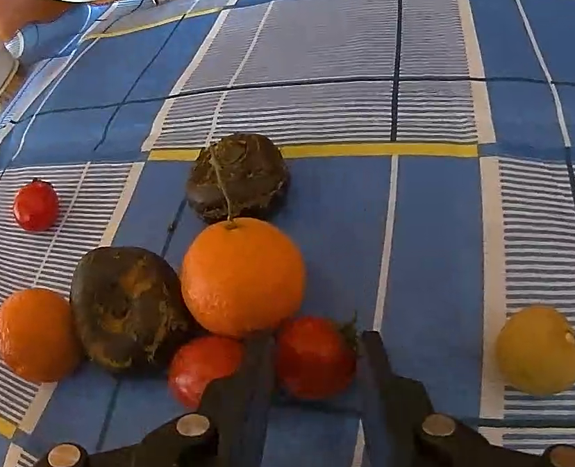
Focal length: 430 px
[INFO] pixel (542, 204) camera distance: 0.144m
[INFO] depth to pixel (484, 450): 0.066m
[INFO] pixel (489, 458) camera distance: 0.064m
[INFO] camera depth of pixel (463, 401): 0.117m
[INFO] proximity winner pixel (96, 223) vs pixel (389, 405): pixel (389, 405)
